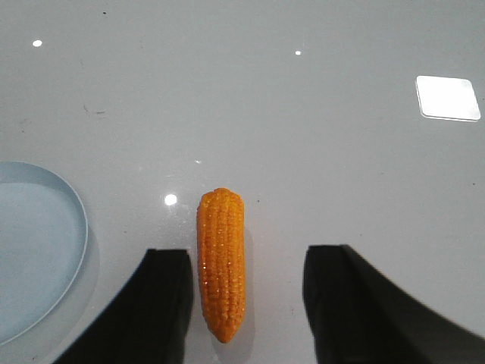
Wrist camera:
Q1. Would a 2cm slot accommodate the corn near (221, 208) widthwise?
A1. No.

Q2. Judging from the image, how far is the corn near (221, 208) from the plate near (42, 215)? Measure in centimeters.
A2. 19.3cm.

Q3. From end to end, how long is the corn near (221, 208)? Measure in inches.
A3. 5.3in.

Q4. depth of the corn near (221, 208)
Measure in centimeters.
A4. 34.8cm.

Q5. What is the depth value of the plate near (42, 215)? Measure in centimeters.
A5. 39.1cm.

